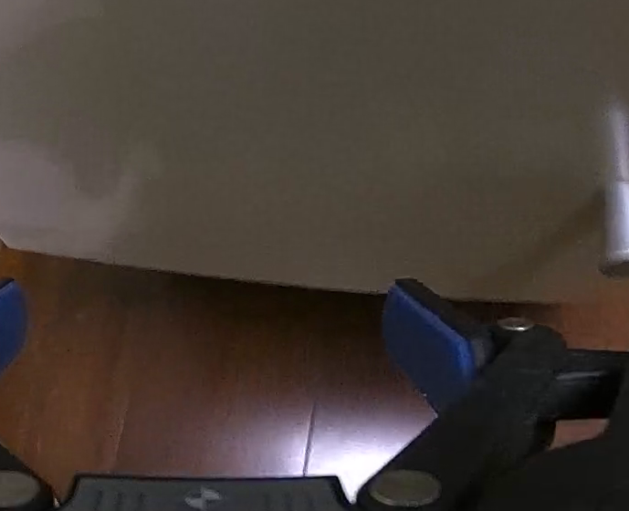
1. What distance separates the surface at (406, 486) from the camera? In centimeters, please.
6.8 cm
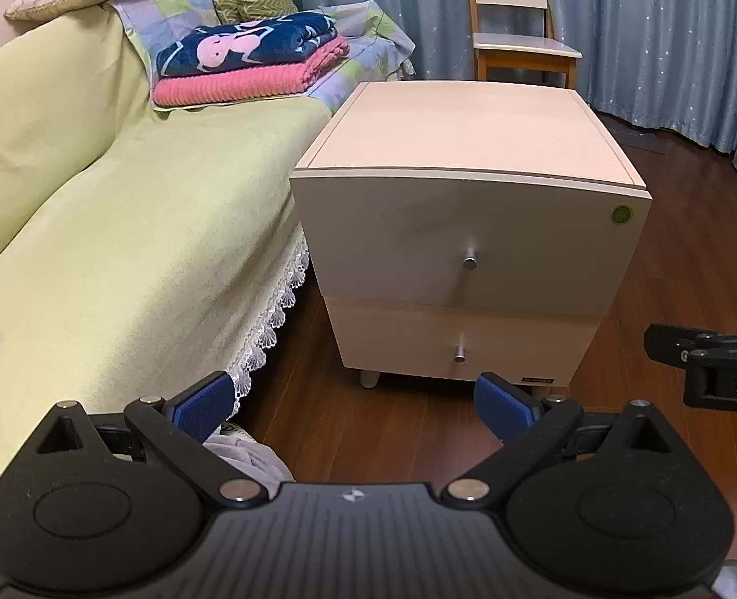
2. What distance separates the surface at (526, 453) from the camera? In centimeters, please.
7.2 cm
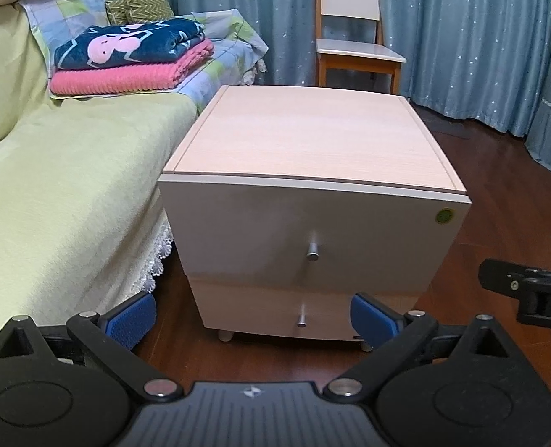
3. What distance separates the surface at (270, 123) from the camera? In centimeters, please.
46.5 cm
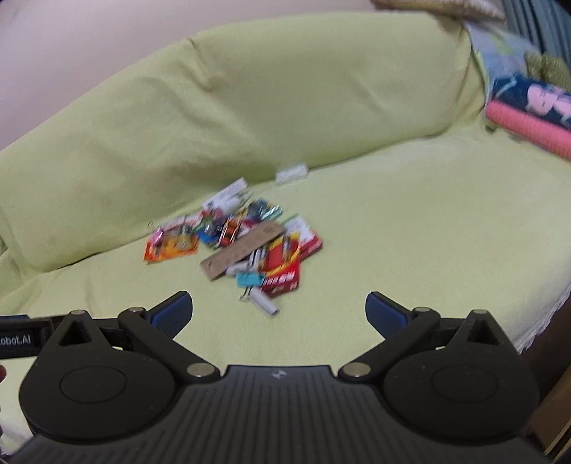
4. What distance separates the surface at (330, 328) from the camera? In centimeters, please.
30.9 cm
